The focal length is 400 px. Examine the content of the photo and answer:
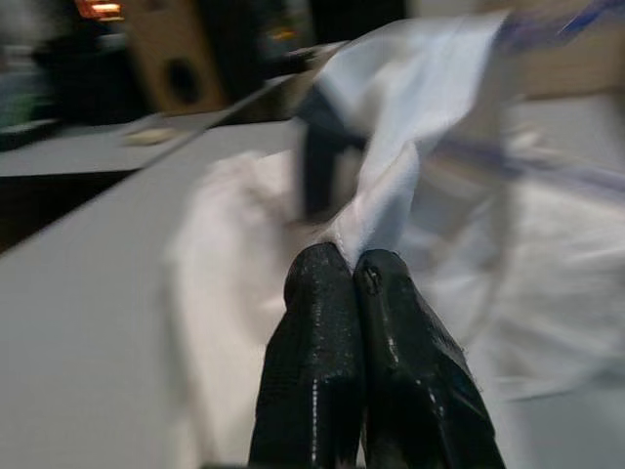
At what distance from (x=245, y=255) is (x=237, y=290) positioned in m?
0.04

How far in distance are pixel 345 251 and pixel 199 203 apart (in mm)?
281

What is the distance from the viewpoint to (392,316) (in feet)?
0.22

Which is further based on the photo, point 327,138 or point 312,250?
point 327,138

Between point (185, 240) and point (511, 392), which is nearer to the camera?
point (511, 392)

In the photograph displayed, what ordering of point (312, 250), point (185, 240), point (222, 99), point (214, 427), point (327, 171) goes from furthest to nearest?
point (222, 99) > point (185, 240) > point (327, 171) > point (214, 427) > point (312, 250)

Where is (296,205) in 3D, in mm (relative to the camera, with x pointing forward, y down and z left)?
(276, -24, 14)

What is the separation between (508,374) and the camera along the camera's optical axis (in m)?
0.22

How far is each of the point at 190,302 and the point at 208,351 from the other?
0.05m

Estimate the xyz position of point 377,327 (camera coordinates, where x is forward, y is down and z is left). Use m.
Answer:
(0.065, 0.014, -0.010)

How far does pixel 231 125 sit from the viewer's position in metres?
0.91

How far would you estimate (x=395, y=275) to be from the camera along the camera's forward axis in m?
0.07

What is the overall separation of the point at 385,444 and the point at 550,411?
0.19 meters

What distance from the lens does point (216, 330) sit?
0.24 metres

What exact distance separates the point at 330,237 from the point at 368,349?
32 millimetres

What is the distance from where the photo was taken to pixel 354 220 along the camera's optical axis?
91 mm

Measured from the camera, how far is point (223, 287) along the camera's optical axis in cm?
27.2

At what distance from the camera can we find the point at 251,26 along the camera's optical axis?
1.01 meters

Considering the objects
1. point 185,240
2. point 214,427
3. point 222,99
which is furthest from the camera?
point 222,99

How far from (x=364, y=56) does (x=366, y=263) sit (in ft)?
0.54

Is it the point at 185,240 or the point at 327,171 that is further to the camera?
the point at 185,240

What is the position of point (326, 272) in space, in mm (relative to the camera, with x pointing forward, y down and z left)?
(78, 6, -2)

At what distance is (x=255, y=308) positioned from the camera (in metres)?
0.25
